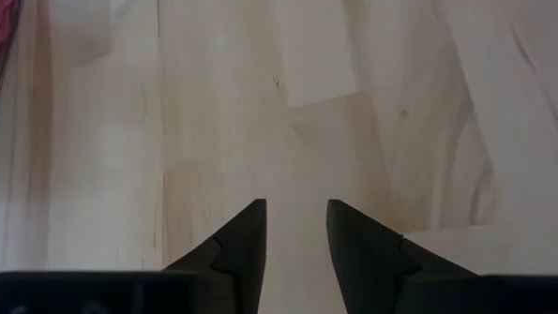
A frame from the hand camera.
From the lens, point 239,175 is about 19 cm away.
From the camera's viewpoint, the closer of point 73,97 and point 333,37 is point 333,37.
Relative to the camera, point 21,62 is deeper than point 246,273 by 22 cm.
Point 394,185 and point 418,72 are 6 cm apart.
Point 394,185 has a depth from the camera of 16 cm.
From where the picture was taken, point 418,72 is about 17 cm away.
